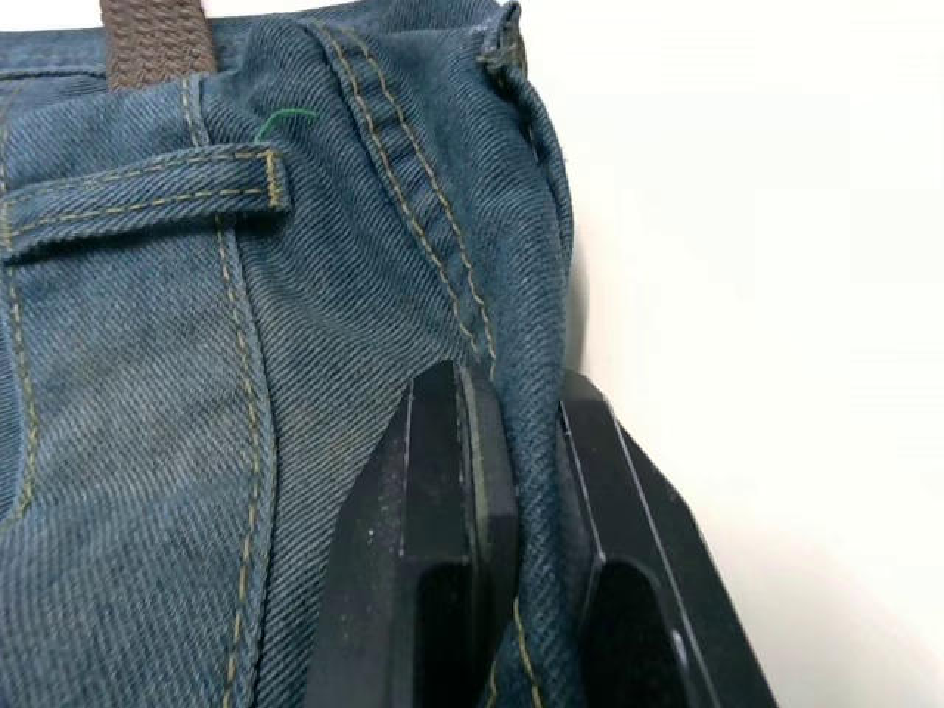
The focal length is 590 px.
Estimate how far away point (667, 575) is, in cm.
5.7
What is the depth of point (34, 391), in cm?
9.4
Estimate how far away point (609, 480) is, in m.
0.064
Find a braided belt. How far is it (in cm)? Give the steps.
Pixel: (154, 37)
Opposite edges: (109, 45), (213, 34)
Apparent size = √((213 - 109)² + (45 - 34)²) = 105 px
Physical size ≈ 2.2 cm
Distance from the camera = focal length × physical size / apparent size = 590 × 2.2 / 105 = 12.4 cm
